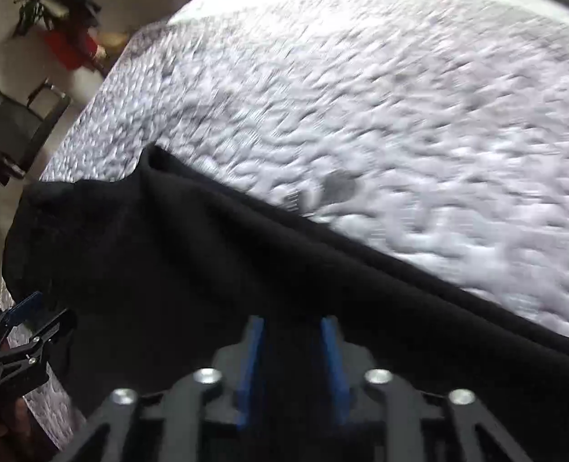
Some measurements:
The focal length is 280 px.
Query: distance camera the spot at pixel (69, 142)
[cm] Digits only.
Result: 42.7
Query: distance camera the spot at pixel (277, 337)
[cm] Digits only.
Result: 13.7
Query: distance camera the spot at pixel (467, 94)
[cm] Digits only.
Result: 16.2
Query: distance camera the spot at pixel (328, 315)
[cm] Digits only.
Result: 13.3
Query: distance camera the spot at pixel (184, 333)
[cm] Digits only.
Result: 15.1
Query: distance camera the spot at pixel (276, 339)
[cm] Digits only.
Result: 13.7
